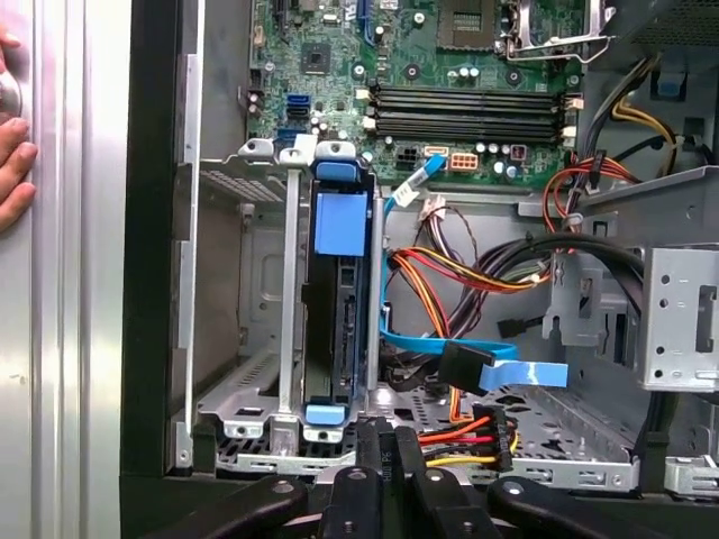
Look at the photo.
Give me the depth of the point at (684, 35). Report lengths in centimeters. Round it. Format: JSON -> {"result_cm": 28}
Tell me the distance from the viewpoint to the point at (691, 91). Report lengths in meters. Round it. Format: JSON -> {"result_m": 0.33}
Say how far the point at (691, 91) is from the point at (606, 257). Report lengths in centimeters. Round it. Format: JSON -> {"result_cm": 18}
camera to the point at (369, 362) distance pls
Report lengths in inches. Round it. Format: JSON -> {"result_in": 8}
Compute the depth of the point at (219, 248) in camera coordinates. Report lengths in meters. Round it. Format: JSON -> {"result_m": 0.29}
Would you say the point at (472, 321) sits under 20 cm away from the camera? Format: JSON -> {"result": false}
